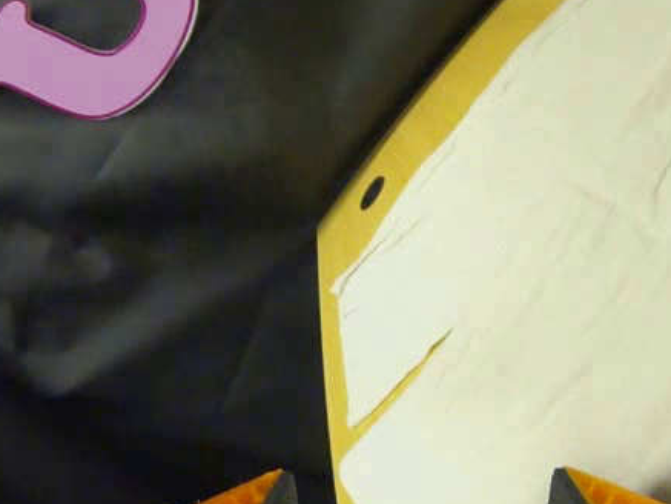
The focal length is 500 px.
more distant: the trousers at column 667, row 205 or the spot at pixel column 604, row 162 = spot at pixel column 604, row 162
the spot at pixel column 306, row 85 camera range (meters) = 0.66
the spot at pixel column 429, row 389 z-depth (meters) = 0.31
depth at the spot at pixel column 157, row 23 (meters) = 0.56
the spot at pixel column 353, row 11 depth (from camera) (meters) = 0.61
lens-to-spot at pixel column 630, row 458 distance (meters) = 0.16
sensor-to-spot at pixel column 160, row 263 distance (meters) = 0.73
